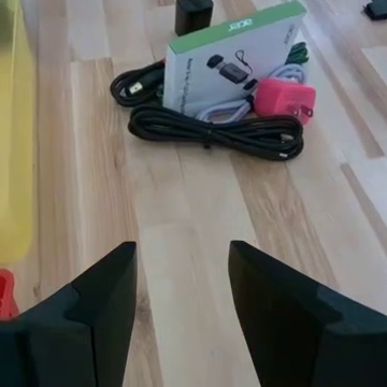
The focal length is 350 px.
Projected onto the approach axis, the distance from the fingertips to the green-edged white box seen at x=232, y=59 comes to 19.9 centimetres.
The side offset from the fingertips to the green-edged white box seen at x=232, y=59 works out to 5.1 centimetres right.
